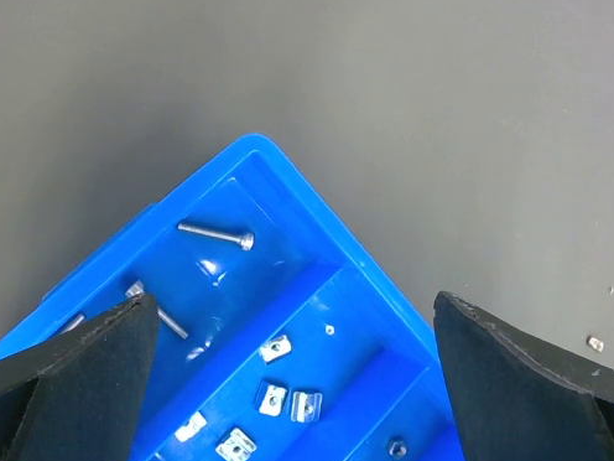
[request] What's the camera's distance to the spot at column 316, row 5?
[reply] Close to 34.2 cm.
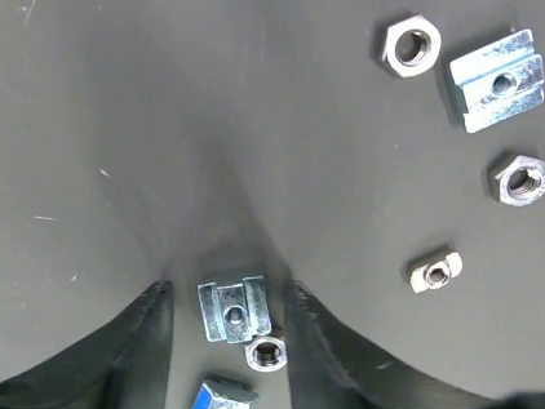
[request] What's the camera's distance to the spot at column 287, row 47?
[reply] Close to 12.6 cm.
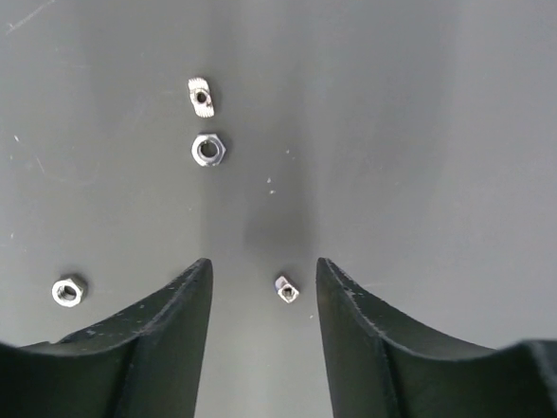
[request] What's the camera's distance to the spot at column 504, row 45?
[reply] Close to 15.3 cm.
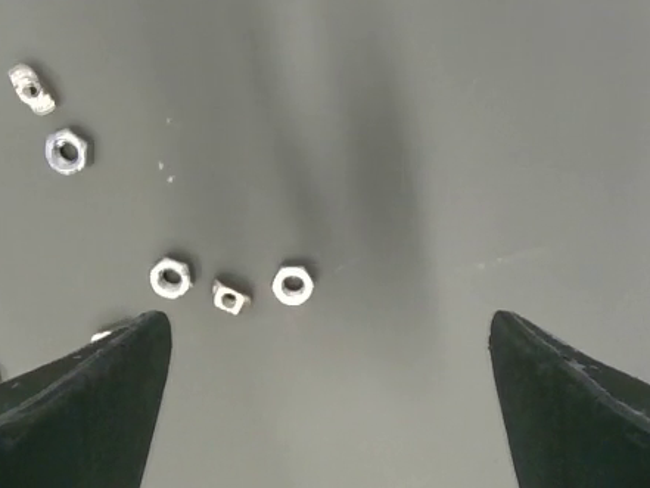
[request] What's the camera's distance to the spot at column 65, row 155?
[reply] Close to 19.1 cm.
